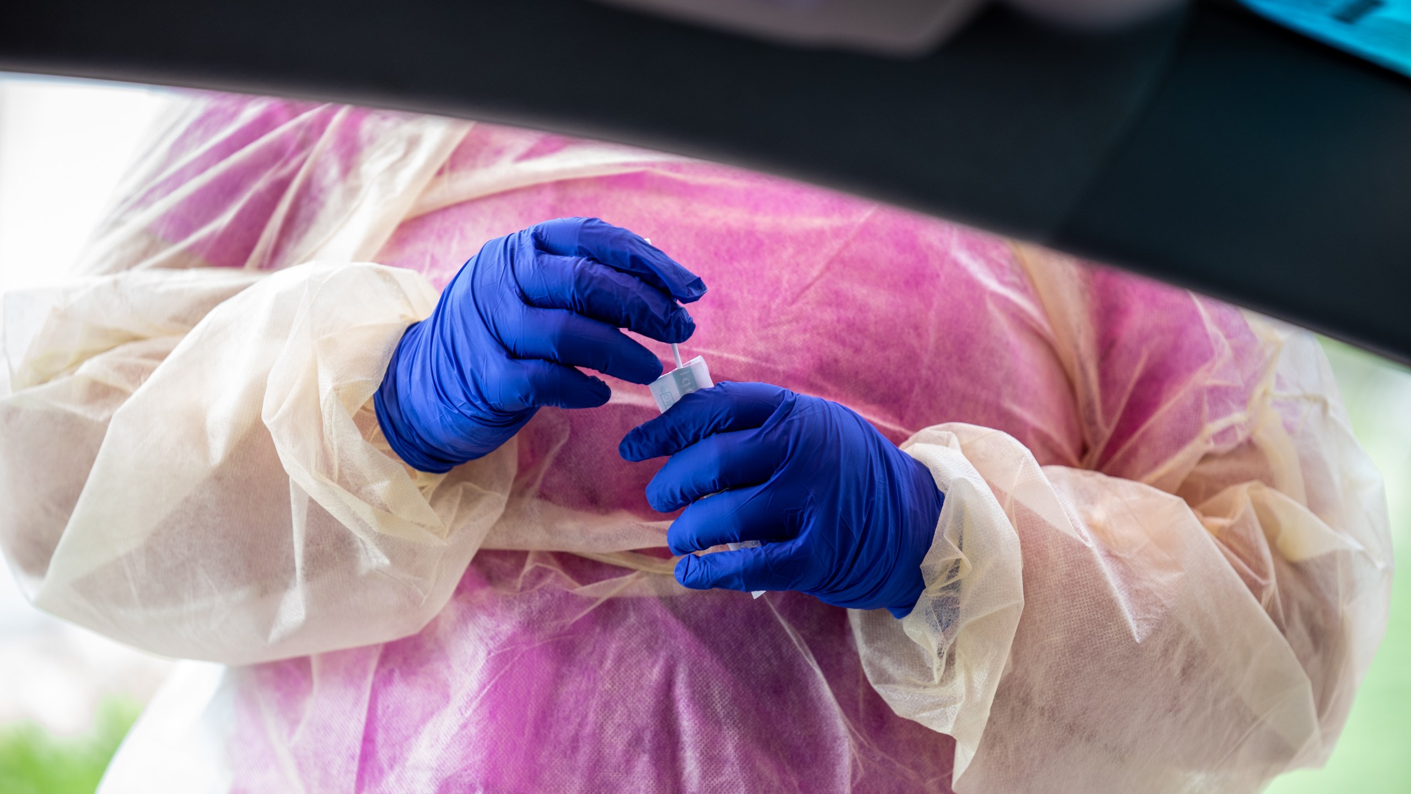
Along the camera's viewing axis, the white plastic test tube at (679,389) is 0.477 meters out.
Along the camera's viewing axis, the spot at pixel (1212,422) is 0.576 meters out.
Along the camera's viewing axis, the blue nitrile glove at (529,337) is 0.446 meters out.
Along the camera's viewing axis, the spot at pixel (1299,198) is 0.221 meters out.
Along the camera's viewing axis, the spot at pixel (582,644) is 0.518 meters out.
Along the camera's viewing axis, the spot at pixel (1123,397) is 0.615 meters out.
